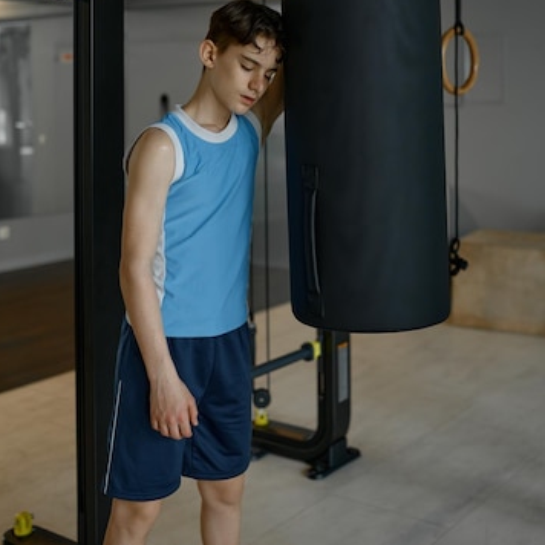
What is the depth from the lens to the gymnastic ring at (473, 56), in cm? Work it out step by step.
Edge pixels: (459, 26), (461, 96)
Actual size across the line of sight: about 25.4 cm
Apparent size = sqrt((461 - 459)^2 + (96 - 26)^2) = 70 px
Focal length: about 980 px
Distance = focal length * actual size / apparent size = 980 * 25.4 / 70 = 355.6 cm
